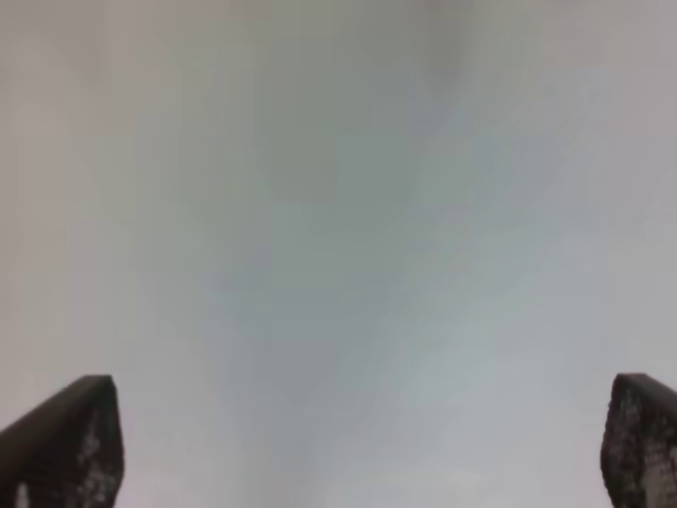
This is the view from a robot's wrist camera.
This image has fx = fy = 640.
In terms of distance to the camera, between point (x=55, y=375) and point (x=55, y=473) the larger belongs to point (x=55, y=375).
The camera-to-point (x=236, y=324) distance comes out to 227 millimetres.
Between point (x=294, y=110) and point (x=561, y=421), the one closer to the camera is point (x=294, y=110).
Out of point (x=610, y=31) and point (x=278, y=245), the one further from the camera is point (x=278, y=245).
